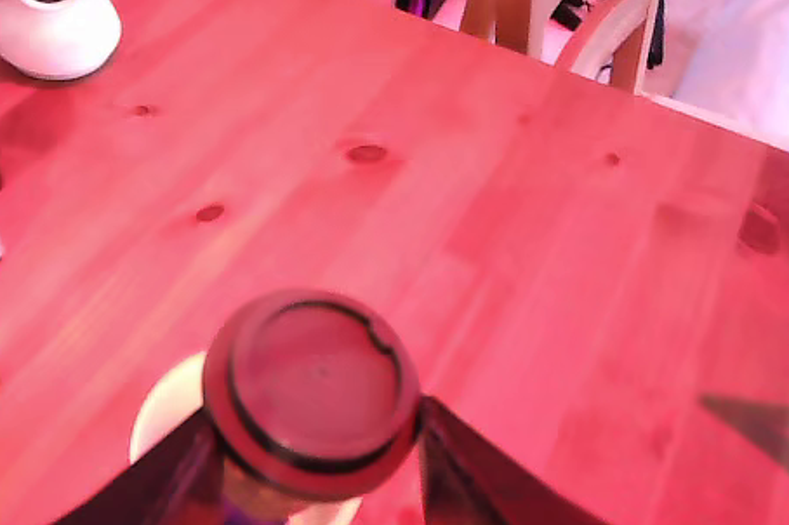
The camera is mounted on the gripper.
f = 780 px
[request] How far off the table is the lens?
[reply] It's 332 millimetres up.
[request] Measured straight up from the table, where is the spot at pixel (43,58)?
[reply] It's 21 millimetres up.
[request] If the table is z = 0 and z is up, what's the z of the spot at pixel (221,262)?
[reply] It's 0 millimetres up.
